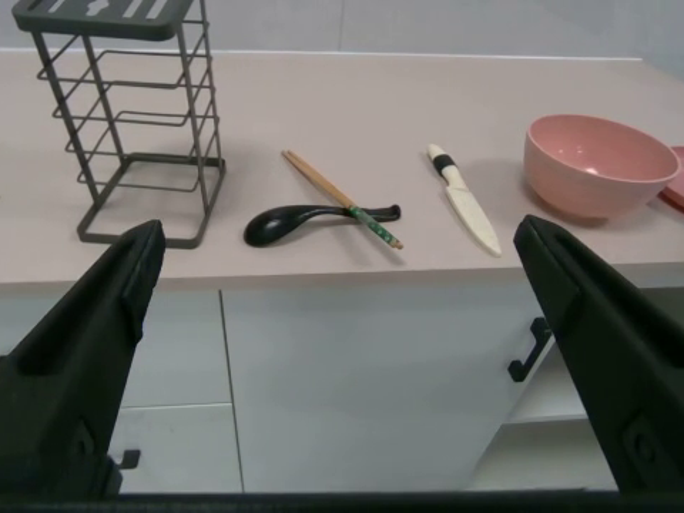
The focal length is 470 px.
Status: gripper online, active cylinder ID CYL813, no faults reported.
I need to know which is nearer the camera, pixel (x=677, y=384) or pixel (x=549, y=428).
Pixel (x=677, y=384).
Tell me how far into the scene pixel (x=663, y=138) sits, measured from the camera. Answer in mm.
715 millimeters.
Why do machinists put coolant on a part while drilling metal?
Coolant carries away heat and reduces friction, which helps the drill bit last longer.
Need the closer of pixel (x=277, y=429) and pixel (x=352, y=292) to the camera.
Pixel (x=352, y=292).
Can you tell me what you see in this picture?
A pale countertop above cabinets holds a dark wire rack, a black spoon, wooden chopsticks with green patterned ends, a cream-coloured knife and a pink bowl, with dark gripper fingers in the foreground.
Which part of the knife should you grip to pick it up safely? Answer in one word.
Handle
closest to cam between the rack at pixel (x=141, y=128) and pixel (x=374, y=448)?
The rack at pixel (x=141, y=128).
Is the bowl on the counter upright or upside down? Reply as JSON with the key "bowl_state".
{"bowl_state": "upright"}
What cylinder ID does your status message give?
It's CYL813.
